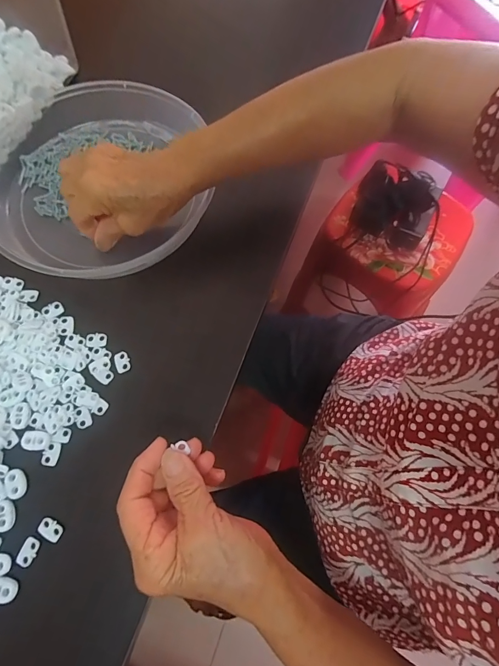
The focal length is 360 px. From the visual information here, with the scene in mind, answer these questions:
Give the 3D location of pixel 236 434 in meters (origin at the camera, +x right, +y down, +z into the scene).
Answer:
(-0.037, 0.286, 0.999)

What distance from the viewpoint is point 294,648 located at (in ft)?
0.71

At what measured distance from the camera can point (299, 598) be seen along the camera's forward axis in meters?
0.23

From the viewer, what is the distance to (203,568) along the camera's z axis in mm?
205

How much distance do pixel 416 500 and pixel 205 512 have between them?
0.481 feet

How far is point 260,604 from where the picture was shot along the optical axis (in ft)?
0.69

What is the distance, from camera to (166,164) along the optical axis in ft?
0.99

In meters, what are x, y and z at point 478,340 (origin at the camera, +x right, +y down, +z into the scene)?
(0.150, 0.005, 0.232)

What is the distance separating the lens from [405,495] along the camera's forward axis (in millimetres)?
254

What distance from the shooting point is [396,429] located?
11.19 inches

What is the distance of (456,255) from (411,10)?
4.114 ft

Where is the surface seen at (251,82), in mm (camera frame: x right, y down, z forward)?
(6, -501, 729)

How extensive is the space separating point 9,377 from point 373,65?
0.39 m

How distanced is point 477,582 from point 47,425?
32.3 centimetres

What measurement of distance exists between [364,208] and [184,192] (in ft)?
1.74

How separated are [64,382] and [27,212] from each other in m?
0.19

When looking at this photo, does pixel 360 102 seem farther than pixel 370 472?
No

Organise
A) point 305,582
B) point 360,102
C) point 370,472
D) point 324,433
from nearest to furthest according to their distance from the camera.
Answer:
point 305,582 < point 360,102 < point 370,472 < point 324,433

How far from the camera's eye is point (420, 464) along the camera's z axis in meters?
0.25

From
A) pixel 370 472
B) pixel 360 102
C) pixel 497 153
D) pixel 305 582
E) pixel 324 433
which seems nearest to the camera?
pixel 497 153

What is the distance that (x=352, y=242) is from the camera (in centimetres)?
73.3

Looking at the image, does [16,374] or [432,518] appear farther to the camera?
[16,374]

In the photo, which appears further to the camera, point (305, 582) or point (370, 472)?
point (370, 472)
